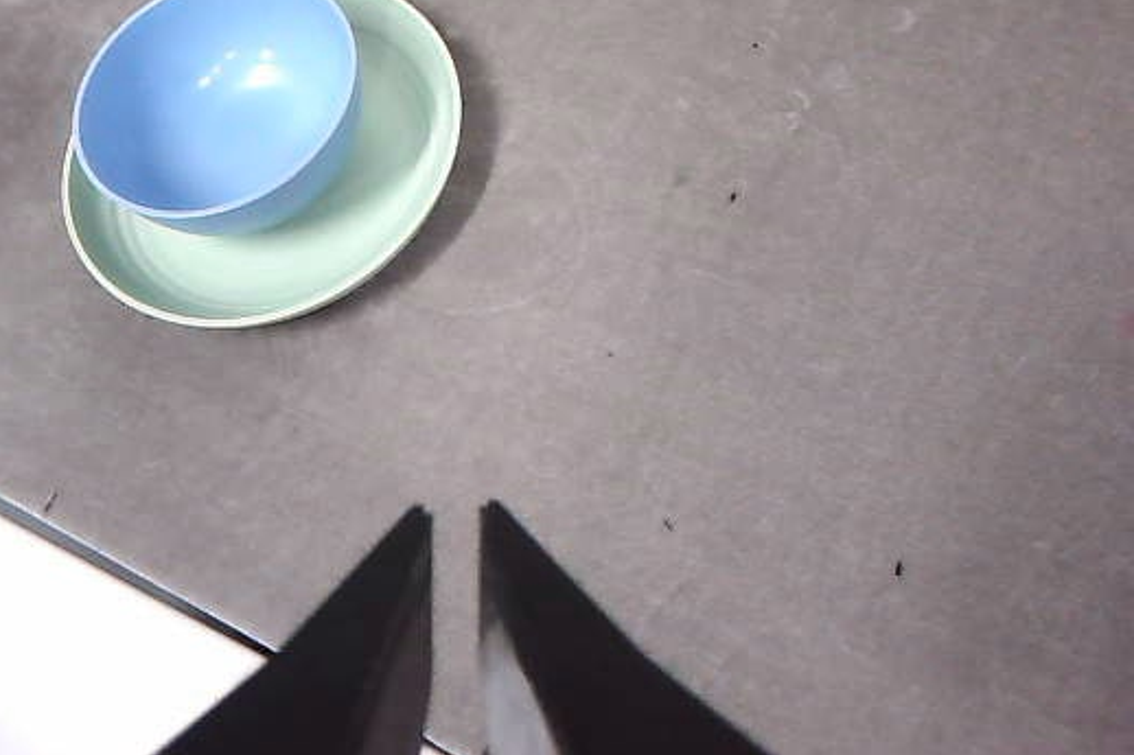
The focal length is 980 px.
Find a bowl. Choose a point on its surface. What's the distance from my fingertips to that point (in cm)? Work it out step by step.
Where the fingertips would meet: at (458, 538), depth ≈ 12.3 cm
Bowl: at (217, 108), depth ≈ 49.2 cm
Ahead = object depth - fingertip depth = 49.2 - 12.3 = 36.9 cm
Right of the fingertips ≈ -11.7 cm
Down from the fingertips ≈ -12.6 cm
Distance = √(ahead² + right² + down²) = √(36.9² + (-11.7)² + (-12.6)²) = 40.7 cm
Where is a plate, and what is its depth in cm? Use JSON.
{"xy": [265, 276], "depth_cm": 45.6}
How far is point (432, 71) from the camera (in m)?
0.472
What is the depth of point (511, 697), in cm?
9.4
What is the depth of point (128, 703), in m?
0.392
